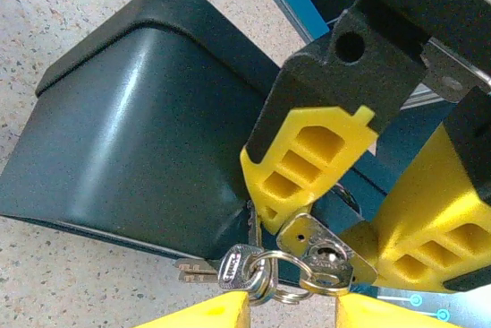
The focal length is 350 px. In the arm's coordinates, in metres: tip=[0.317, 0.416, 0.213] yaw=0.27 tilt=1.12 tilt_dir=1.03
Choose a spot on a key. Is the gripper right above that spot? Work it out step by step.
Key: pixel (234, 271)
Where the gripper would land: (10, 279)
Error right in the image ≈ -0.004 m
Error up in the image ≈ 0.009 m
Image right, in the arm's axes = (cos(yaw), sin(yaw)) = (cos(0.27), sin(0.27)) = (0.964, 0.267)
Image up, in the arm's axes = (-sin(yaw), cos(yaw)) = (-0.267, 0.964)
Move = error right * image right + error up * image up = -0.004 * (0.964, 0.267) + 0.009 * (-0.267, 0.964) = (-0.006, 0.008) m
Target = tip + move = (0.317, 0.416) + (-0.006, 0.008) = (0.311, 0.424) m
Length of the move = sqrt((-0.006)^2 + 0.008^2) = 0.010 m
Lined up (within 0.02 m)? 0.010 < 0.02, so yes
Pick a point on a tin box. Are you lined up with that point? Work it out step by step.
Tin box: pixel (134, 139)
Where the gripper would land: (10, 279)
Error right in the image ≈ -0.029 m (measured in the arm's xy plane; from this camera angle, the point appears right of the landing spot)
Error up in the image ≈ 0.046 m
Image right, in the arm's axes = (cos(yaw), sin(yaw)) = (cos(0.27), sin(0.27)) = (0.964, 0.267)
Image up, in the arm's axes = (-sin(yaw), cos(yaw)) = (-0.267, 0.964)
Move = error right * image right + error up * image up = -0.029 * (0.964, 0.267) + 0.046 * (-0.267, 0.964) = (-0.040, 0.037) m
Target = tip + move = (0.317, 0.416) + (-0.040, 0.037) = (0.277, 0.453) m
Length of the move = sqrt((-0.040)^2 + 0.037^2) = 0.054 m
Lined up (within 0.02 m)? 0.054 >= 0.02, so no
